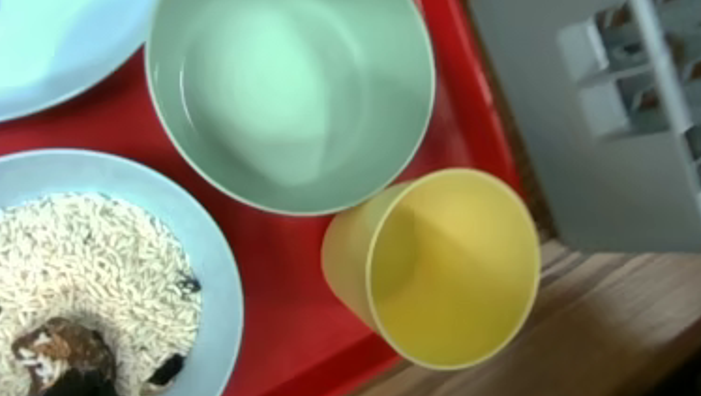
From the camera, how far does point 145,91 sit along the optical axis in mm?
268

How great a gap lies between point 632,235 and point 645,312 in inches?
3.80

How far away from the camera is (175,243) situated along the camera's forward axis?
26.3 cm

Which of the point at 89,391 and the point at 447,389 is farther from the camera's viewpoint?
the point at 447,389

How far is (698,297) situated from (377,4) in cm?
29.5

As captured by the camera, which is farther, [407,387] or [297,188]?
[407,387]

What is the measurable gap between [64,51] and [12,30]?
0.02 metres

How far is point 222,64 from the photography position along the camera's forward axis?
27.6 cm

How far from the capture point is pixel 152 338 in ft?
0.83

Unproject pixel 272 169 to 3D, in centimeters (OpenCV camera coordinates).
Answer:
(-3.4, -1.3, 28.1)

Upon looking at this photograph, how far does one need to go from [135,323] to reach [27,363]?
0.126 feet

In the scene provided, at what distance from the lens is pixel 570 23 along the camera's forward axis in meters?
0.28

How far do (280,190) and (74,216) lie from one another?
0.08 m

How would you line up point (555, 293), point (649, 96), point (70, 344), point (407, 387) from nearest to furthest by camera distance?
1. point (70, 344)
2. point (649, 96)
3. point (407, 387)
4. point (555, 293)

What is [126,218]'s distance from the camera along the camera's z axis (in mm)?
259

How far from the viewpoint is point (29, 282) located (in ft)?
0.80

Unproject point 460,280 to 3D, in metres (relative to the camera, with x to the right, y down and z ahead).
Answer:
(0.050, 0.037, 0.272)

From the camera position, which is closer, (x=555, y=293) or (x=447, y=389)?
(x=447, y=389)

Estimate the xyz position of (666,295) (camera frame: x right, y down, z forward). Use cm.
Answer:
(20.6, 6.4, 37.7)

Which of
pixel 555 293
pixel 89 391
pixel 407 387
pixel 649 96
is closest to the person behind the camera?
pixel 89 391

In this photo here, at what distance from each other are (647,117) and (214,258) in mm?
203

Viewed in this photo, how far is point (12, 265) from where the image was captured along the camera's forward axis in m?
0.24

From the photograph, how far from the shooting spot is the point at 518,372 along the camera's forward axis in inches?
13.25
